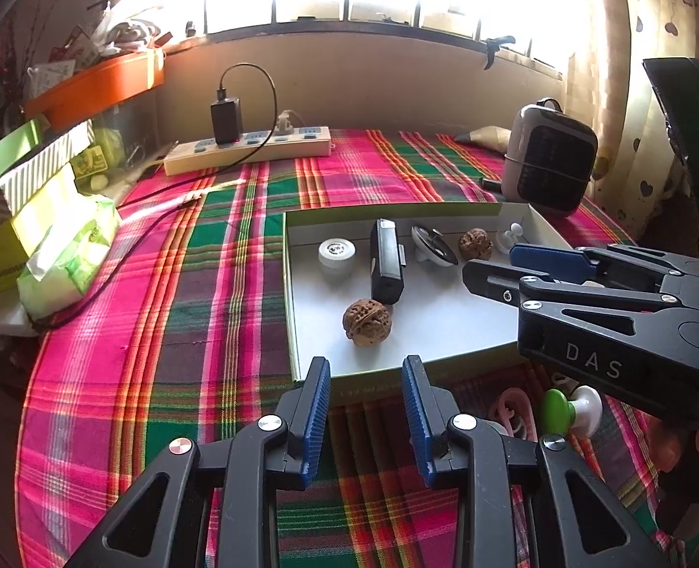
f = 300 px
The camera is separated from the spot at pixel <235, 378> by 16.5 cm.
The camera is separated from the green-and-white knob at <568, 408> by 12.0 cm.
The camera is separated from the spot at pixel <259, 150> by 37.8 cm.
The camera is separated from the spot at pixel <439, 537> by 10.3 cm.
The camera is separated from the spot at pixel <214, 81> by 44.4 cm.
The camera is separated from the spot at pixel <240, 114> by 37.6 cm.
